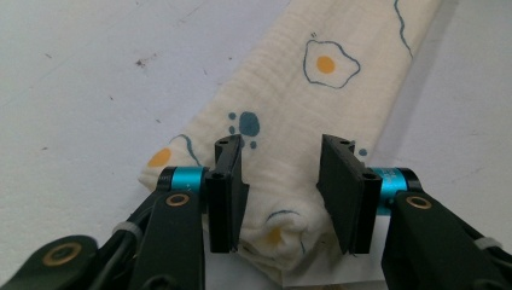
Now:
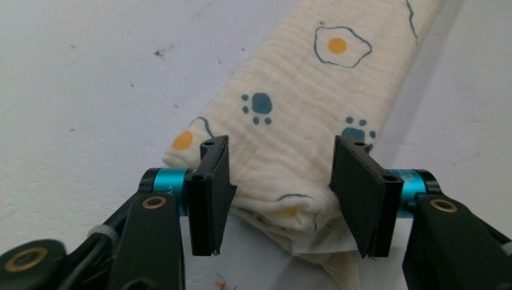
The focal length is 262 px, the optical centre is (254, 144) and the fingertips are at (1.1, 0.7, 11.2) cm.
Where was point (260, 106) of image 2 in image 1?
[247, 128]
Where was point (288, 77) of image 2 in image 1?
[276, 96]
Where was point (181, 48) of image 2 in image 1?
[165, 58]
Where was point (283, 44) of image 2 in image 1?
[273, 55]
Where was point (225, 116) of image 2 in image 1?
[209, 136]
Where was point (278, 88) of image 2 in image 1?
[266, 108]
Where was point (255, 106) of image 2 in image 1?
[242, 127]
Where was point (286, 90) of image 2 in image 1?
[274, 110]
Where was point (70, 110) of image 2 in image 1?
[44, 126]
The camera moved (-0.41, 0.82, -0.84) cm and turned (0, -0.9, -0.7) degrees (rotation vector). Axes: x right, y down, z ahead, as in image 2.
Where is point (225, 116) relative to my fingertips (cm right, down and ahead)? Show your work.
Match in image 1: (209, 136)
Lens distortion: small
Corrected for the turn = (209, 136) rotated by (0, 0.9, 0.7) degrees = (213, 135)
Parallax in y = 135 - 116 = 19 px
Pixels from centre = 135 - 144 = -9 px
Depth = (focal length * move down - pixels from centre * move ahead) / parallax = (262 * 0.82 - (-9) * (-0.84)) / 19 = (214.84 - 7.56) / 19 = 207.28 / 19 = 10.9 cm
Right of the camera = (x - centre x) * depth / focal length = (225 - 254) * 10.9 / 262 = -1.2 cm
Down from the camera = (y - centre y) * depth / focal length = (116 - 144) * 10.9 / 262 = -1.2 cm
Offset = (right, down, depth) - fingertips = (-1.2, -1.2, 10.9) - (1.1, 0.7, 11.2) = (-2.3, -1.9, -0.3) cm
Between the fingers? no
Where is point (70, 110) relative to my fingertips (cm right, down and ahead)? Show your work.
Match in image 1: (44, 126)
Lens distortion: small
Corrected for the turn = (44, 126) rotated by (0, 0.9, 0.7) degrees = (51, 124)
Parallax in x = 51 - 70 = -19 px
Pixels from centre = 51 - 254 = -203 px
Depth = (focal length * move right - pixels from centre * move ahead) / parallax = (262 * (-0.41) - (-203) * (-0.84)) / (-19) = (-107.42 - 170.52) / (-19) = -277.94 / (-19) = 14.6 cm
Right of the camera = (x - centre x) * depth / focal length = (70 - 254) * 14.6 / 262 = -10.3 cm
Down from the camera = (y - centre y) * depth / focal length = (110 - 144) * 14.6 / 262 = -1.9 cm
Offset = (right, down, depth) - fingertips = (-10.3, -1.9, 14.6) - (1.1, 0.7, 11.2) = (-11.4, -2.6, 3.4) cm
Between the fingers? no
